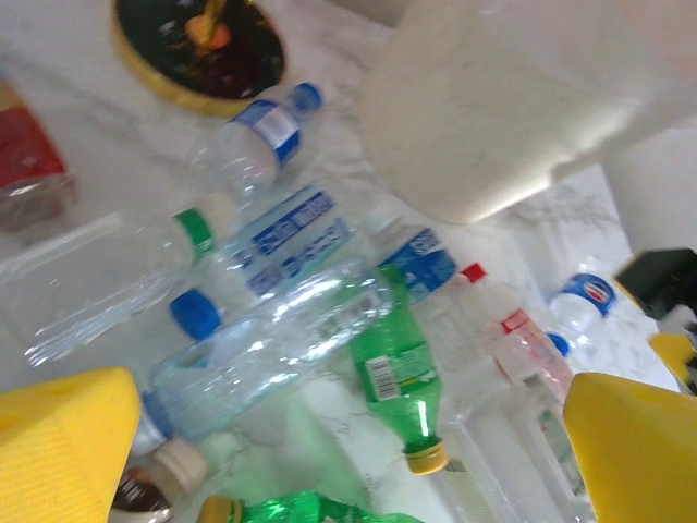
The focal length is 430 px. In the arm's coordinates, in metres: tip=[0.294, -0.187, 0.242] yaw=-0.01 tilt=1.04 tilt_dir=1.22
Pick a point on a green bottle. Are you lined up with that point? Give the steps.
Green bottle: pixel (390, 353)
Spot straight below the gripper: (186, 428)
Error right in the image: about 0.133 m
Error up in the image: about 0.057 m
Image right, in the arm's axes = (cos(yaw), sin(yaw)) = (cos(-0.01), sin(-0.01)) = (1.000, -0.010)
Image up, in the arm's axes = (-sin(yaw), cos(yaw)) = (0.010, 1.000)
Move = error right * image right + error up * image up = 0.133 * (1.000, -0.010) + 0.057 * (0.010, 1.000) = (0.134, 0.056) m
Target = tip + move = (0.294, -0.187) + (0.134, 0.056) = (0.428, -0.131) m
Distance to move = sqrt(0.134^2 + 0.056^2) = 0.145 m
Lined up (within 0.02 m)? 0.145 >= 0.02, so no
